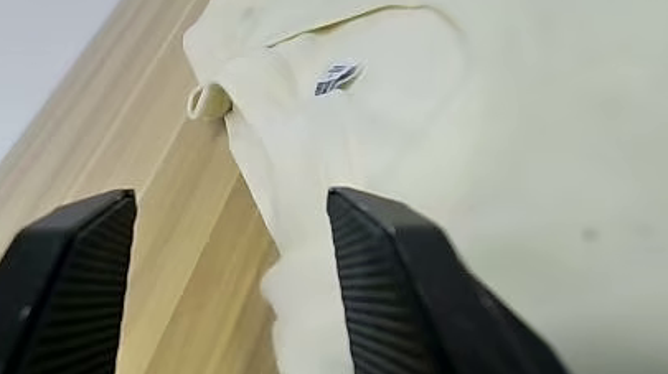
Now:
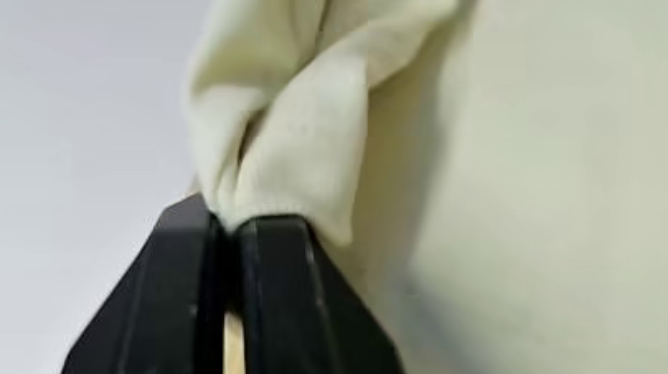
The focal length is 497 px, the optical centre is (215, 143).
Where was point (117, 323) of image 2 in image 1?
on the gripper
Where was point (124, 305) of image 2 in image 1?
on the gripper
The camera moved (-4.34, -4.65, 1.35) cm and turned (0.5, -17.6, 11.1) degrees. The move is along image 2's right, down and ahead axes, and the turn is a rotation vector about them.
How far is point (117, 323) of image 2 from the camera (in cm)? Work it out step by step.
Match in image 1: it moves with the camera, so can't triangulate
Depth by eye ≈ 6.3 cm
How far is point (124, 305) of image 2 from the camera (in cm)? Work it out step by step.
Match in image 1: it moves with the camera, so can't triangulate
Depth by eye ≈ 6.5 cm
